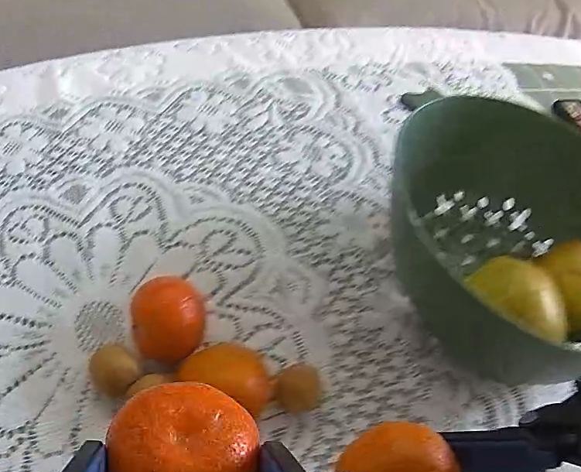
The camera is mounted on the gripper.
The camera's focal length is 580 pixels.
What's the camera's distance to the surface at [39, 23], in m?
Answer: 0.518 m.
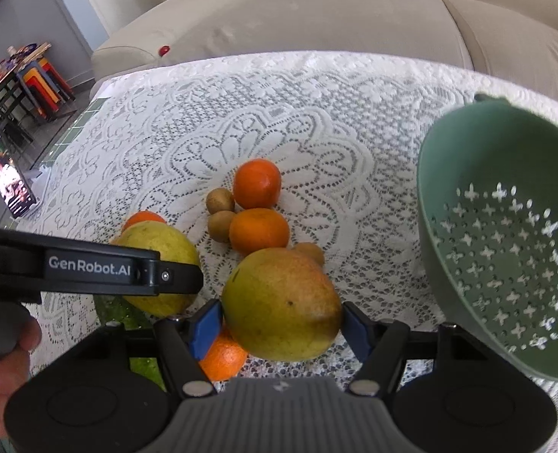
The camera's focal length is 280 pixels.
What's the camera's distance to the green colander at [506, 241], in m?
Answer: 0.181 m.
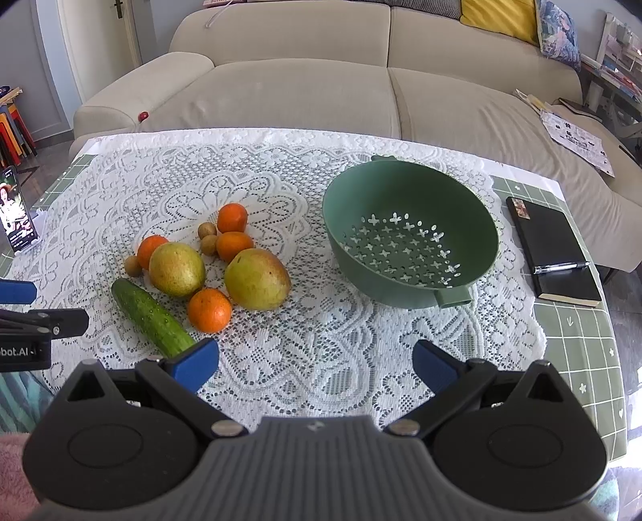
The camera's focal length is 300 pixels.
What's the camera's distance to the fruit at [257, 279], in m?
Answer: 0.286 m.
